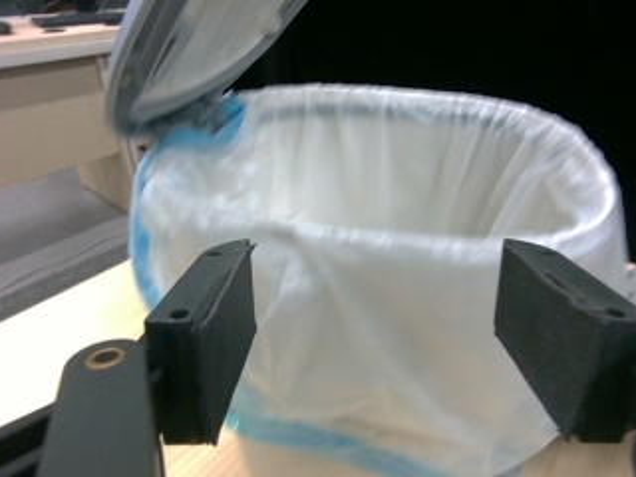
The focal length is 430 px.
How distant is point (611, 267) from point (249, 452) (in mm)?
246

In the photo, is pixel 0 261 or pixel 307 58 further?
pixel 0 261

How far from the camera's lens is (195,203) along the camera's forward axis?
0.167 meters

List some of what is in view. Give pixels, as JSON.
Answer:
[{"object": "lid", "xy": [189, 50]}]

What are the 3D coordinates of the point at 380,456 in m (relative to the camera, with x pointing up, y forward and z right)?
(-0.113, 0.221, 0.033)

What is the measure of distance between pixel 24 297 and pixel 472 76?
5.669 feet

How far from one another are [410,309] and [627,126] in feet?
3.951

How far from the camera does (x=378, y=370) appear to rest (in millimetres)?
171

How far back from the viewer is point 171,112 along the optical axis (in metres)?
0.215

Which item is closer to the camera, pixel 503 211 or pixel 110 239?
pixel 503 211

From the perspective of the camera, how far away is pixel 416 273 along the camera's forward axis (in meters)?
0.143

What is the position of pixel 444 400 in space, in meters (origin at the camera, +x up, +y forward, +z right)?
(-0.069, 0.180, 0.054)

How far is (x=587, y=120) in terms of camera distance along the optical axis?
1092 mm

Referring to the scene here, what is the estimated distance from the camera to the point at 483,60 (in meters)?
1.188

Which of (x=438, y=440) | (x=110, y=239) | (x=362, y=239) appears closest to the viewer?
(x=362, y=239)

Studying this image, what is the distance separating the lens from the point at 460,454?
20.6cm

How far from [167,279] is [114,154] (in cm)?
183.3

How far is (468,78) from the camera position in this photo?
1.242 m
